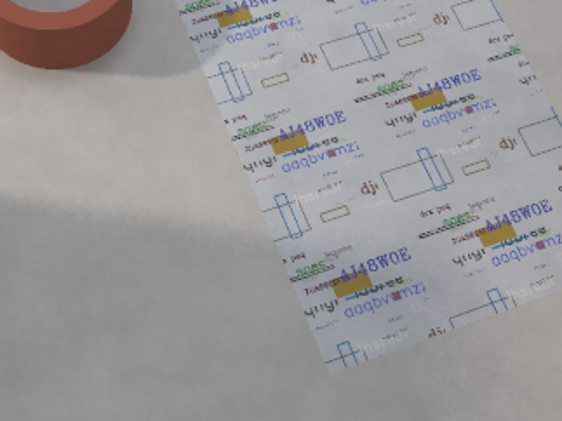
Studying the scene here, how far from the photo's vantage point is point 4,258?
54.4 cm

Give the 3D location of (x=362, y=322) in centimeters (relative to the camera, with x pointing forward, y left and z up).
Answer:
(56.2, -4.8, -6.6)

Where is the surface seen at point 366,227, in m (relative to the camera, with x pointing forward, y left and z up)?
(0.584, -0.052, -0.010)

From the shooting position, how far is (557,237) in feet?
1.97

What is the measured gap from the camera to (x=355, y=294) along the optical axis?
56.8 centimetres

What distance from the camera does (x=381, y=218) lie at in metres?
0.59

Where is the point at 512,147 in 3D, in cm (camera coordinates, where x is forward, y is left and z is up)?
(62.0, -14.8, 4.1)

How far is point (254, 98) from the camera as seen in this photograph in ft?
1.99

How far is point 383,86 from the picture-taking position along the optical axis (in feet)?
2.04

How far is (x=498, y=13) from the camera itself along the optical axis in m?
0.66

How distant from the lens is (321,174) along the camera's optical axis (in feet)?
1.95

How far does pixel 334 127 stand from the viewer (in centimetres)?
60.6
